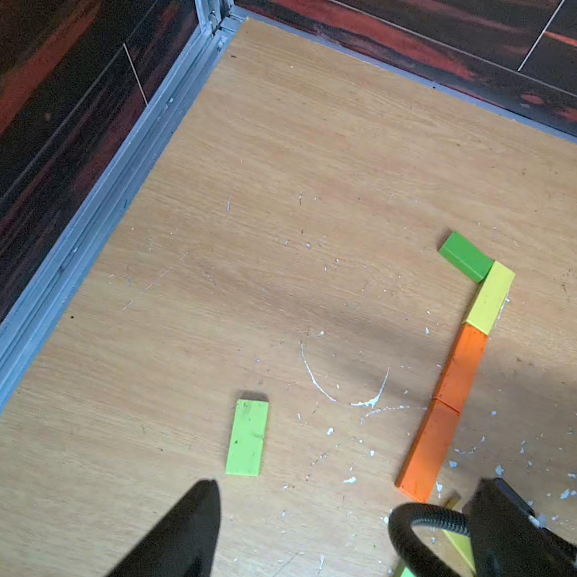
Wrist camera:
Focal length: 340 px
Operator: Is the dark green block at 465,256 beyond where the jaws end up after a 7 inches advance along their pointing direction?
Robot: yep
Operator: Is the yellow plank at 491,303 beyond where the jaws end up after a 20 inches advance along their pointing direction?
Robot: nope
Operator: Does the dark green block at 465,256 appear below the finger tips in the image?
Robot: nope
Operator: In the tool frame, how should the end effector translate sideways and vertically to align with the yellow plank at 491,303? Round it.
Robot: 18 centimetres to the right and 9 centimetres down
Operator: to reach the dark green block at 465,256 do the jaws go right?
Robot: yep
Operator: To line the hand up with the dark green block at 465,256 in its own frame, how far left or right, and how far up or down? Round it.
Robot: 15 centimetres to the right and 5 centimetres down
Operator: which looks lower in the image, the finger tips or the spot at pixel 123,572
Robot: the spot at pixel 123,572
